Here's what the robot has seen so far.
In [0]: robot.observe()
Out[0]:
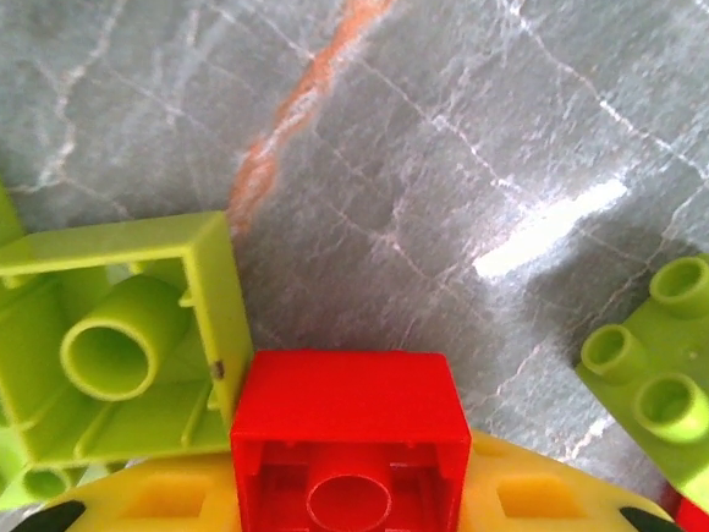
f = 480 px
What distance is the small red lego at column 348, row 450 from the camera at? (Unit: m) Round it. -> About 0.07 metres.
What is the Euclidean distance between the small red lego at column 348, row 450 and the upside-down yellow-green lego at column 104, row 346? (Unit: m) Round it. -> About 0.04 metres.
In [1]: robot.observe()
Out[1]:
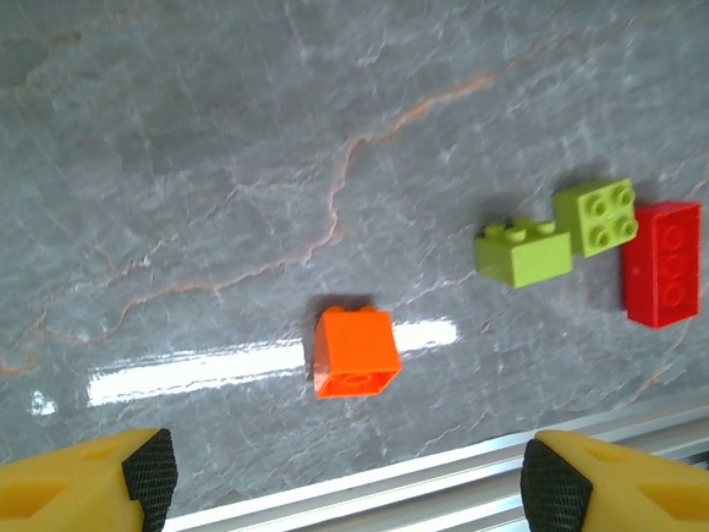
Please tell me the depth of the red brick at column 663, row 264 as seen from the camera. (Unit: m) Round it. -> About 0.26 metres.
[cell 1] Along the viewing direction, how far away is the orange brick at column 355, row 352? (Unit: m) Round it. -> About 0.20 metres.
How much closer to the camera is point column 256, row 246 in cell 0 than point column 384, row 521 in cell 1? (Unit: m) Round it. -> 0.18 metres.
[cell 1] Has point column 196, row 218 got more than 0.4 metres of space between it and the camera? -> No.
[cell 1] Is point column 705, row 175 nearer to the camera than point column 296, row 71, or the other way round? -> Point column 296, row 71.
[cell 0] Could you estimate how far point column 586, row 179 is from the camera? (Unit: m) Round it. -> About 0.08 metres.
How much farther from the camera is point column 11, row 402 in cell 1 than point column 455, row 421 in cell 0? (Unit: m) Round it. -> 0.12 metres.
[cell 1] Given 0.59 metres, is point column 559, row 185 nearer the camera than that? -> Yes.
